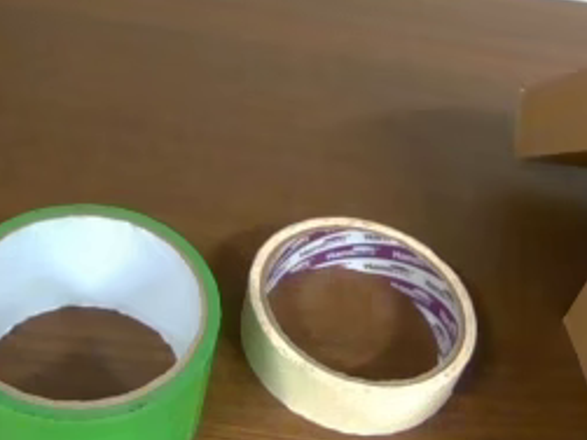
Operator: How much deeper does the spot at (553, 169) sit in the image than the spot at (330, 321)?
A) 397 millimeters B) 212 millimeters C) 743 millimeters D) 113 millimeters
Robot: D
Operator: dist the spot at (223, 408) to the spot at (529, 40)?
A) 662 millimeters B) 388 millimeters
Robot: B
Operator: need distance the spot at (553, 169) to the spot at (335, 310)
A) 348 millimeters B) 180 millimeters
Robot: B
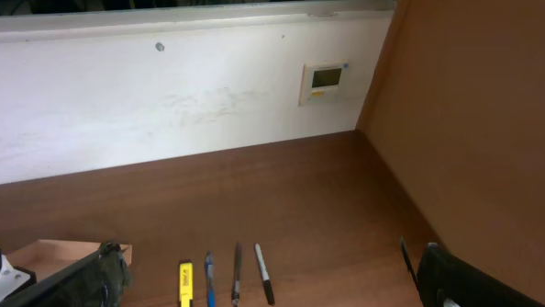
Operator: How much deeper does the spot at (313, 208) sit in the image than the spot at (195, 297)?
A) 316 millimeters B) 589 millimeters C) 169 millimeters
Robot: C
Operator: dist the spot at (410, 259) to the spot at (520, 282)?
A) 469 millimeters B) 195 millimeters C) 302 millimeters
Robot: B
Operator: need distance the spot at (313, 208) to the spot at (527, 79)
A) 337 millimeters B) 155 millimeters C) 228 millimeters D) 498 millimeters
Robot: D
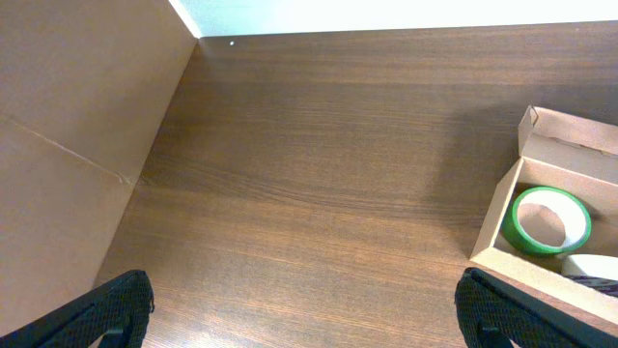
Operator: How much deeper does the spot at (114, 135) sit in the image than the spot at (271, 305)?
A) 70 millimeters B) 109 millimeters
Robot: B
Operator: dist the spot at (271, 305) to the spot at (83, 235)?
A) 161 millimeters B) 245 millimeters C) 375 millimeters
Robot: C
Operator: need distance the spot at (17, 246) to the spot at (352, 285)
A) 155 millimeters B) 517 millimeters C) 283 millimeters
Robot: B
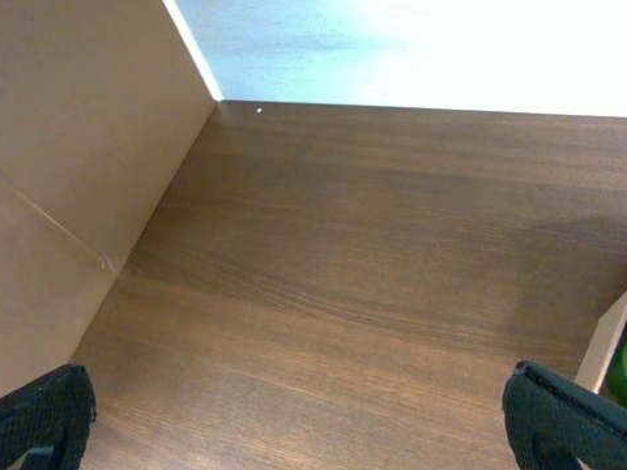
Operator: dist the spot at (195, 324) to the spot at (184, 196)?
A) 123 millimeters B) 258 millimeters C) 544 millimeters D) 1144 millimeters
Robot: B
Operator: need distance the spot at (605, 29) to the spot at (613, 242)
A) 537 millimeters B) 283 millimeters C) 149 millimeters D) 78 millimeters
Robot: B
